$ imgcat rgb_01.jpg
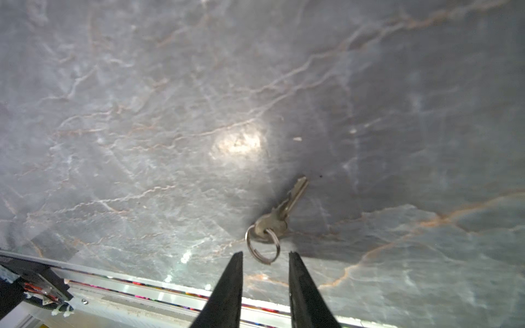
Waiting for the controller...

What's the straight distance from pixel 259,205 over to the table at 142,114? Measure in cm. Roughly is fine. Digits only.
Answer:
7
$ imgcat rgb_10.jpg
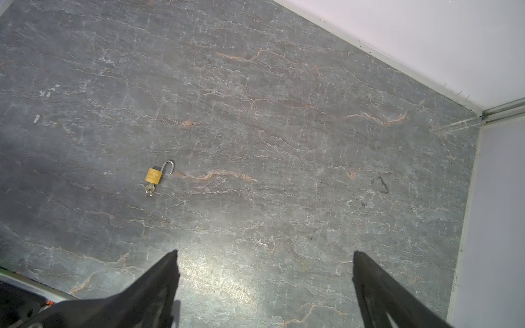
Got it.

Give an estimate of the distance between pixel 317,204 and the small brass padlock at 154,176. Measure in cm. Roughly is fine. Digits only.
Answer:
34
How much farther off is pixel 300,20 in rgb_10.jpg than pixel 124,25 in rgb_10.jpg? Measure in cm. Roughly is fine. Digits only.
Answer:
7
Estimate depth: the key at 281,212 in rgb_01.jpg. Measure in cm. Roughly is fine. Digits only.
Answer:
9
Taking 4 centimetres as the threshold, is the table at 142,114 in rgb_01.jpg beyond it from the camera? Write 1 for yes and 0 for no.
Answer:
1
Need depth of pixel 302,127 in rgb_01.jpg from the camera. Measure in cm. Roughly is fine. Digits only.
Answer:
7
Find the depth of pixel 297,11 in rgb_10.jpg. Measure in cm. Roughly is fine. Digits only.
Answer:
47
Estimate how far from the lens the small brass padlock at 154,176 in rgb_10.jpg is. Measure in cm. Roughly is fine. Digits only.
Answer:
36
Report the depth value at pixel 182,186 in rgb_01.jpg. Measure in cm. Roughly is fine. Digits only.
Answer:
10
